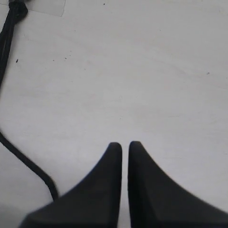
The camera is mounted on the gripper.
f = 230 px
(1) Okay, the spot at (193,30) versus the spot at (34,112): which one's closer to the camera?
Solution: the spot at (34,112)
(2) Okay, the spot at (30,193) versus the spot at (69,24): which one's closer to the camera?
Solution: the spot at (30,193)
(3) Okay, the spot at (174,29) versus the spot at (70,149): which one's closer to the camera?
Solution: the spot at (70,149)
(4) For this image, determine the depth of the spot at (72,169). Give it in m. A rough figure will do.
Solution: 0.28 metres
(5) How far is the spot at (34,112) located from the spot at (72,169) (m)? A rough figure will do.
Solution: 0.09 metres
